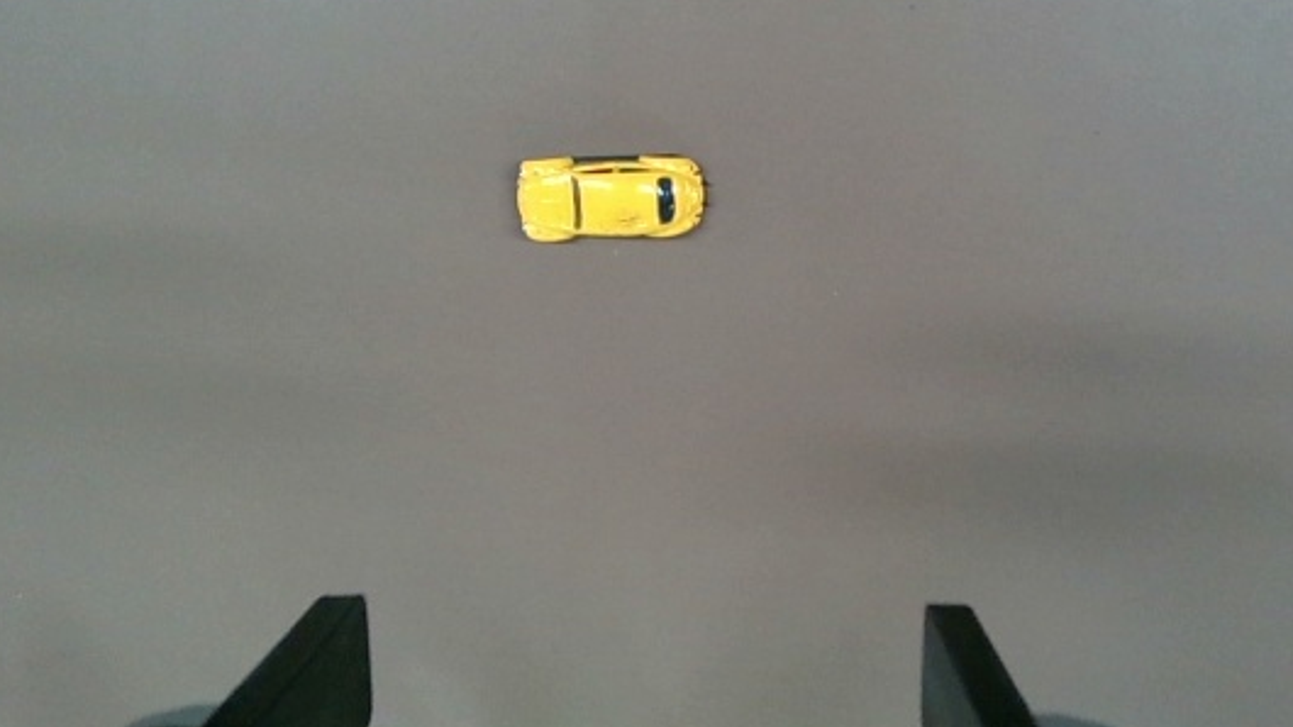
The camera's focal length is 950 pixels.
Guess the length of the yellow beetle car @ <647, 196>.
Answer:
Roughly 10.4 cm.
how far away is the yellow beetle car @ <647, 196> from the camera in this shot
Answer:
Depth: 52.1 cm.
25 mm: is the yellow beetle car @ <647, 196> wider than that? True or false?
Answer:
True.
